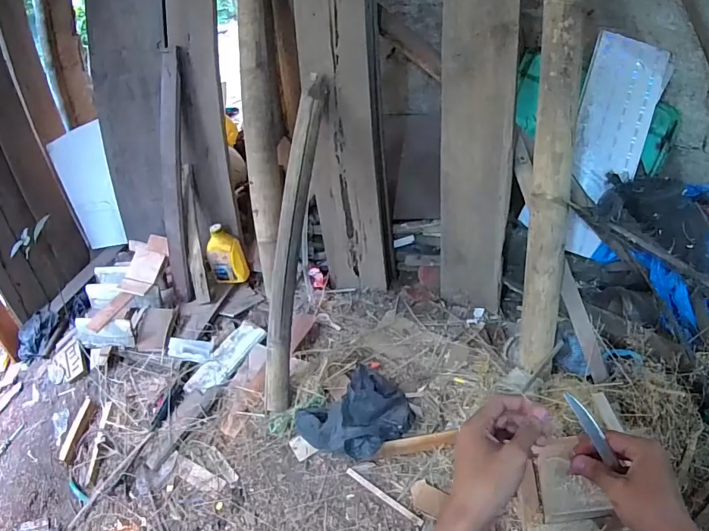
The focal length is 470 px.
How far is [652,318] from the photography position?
0.971 m

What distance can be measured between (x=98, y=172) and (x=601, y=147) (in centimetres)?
178.8

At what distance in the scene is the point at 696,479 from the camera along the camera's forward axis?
2.235ft

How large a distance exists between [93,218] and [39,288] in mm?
369

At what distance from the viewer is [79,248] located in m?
1.748

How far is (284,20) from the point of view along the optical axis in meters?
1.308

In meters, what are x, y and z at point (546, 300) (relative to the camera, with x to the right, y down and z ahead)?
(0.407, 0.070, 0.937)

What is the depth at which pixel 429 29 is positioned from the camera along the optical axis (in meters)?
1.344

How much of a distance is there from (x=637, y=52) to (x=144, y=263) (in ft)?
5.190

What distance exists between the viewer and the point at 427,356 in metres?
1.145

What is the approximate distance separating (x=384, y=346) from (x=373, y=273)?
23.3 cm

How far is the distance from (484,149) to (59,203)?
1664 millimetres

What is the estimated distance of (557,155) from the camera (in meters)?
0.845

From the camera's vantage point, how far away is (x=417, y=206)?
144.0 centimetres

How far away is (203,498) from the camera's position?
932 mm

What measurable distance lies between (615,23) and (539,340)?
955 mm

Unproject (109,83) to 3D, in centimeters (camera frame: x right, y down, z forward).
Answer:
(-89.4, -65.9, 140.3)

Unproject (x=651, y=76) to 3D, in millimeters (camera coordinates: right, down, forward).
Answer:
(792, -585, 1060)
